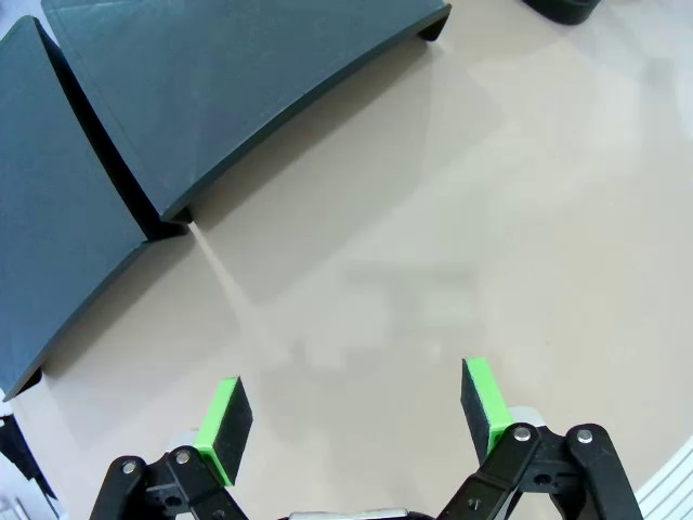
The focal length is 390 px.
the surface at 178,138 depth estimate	8.0 inches.
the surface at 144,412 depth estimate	10.4 inches.
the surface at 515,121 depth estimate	9.6 inches.
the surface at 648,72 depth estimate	9.0 inches.
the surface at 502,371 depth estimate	9.0 inches.
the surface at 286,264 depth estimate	10.2 inches.
